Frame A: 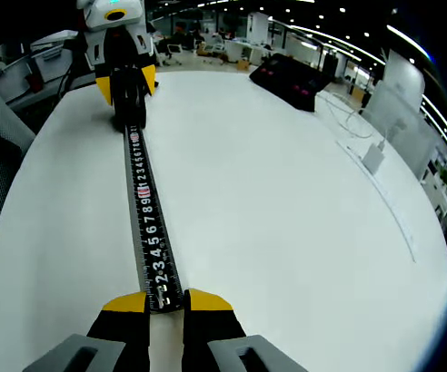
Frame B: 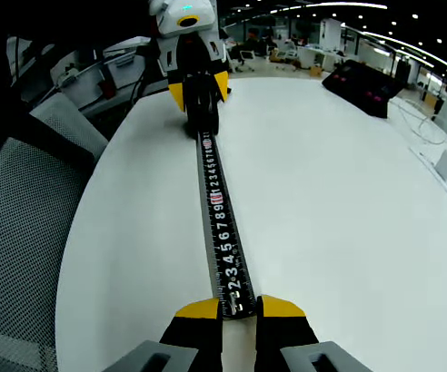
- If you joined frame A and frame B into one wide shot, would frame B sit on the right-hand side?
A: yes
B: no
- B
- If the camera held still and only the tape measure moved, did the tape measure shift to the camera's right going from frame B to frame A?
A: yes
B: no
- B
